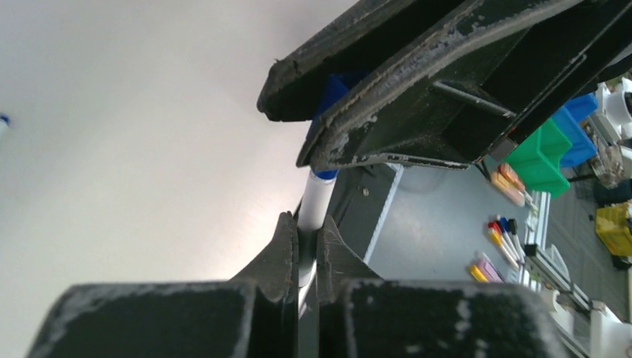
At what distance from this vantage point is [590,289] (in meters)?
2.697

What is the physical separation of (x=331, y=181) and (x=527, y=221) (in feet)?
2.598

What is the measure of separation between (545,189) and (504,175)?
0.138 m

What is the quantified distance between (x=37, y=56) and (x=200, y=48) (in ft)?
0.520

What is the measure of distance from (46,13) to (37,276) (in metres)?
0.248

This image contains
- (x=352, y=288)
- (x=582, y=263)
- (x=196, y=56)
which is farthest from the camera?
(x=582, y=263)

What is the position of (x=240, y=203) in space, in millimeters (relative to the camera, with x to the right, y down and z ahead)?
(-89, 28, 392)

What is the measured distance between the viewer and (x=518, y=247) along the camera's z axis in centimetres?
68.3

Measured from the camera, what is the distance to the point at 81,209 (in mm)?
305

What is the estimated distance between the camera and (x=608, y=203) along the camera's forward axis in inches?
125.42

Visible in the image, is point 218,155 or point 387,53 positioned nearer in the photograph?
point 387,53

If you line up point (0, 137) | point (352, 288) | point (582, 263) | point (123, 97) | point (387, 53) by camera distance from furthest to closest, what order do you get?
point (582, 263) > point (123, 97) > point (0, 137) > point (387, 53) > point (352, 288)

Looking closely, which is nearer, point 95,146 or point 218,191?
point 95,146

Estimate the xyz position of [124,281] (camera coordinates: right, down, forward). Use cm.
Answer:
(-18.7, 10.0, 32.3)

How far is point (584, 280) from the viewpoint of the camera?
8.771 feet

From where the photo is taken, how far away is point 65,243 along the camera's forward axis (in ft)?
0.964

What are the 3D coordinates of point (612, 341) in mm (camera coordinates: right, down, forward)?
(615, 336, 699)

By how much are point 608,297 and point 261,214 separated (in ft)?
12.040

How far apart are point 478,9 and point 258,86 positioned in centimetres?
38.5

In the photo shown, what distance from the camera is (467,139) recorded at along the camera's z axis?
0.403 feet

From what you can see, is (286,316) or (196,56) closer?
(286,316)

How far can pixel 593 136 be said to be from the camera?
116.9 cm

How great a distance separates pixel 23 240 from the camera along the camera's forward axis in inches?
10.98
